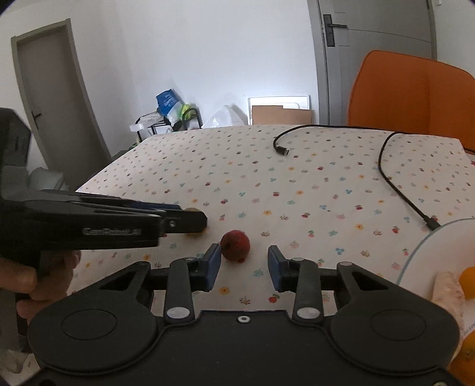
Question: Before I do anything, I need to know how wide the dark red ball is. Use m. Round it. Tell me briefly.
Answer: Roughly 0.02 m.

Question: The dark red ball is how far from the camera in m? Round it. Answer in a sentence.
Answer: That's 0.16 m.

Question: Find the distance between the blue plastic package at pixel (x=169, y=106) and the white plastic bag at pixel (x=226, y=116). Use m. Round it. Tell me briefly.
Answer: Just about 0.53 m.

